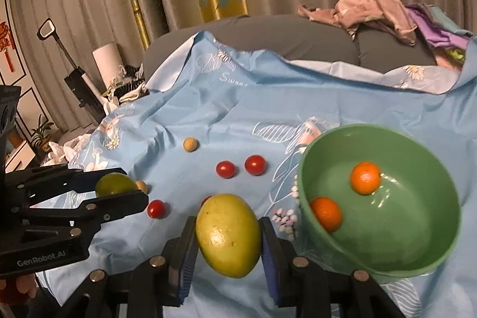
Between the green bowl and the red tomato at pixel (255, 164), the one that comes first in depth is the green bowl.
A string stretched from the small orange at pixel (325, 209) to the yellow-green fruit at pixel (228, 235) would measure 0.15m.
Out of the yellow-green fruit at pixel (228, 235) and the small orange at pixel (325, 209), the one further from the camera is the small orange.
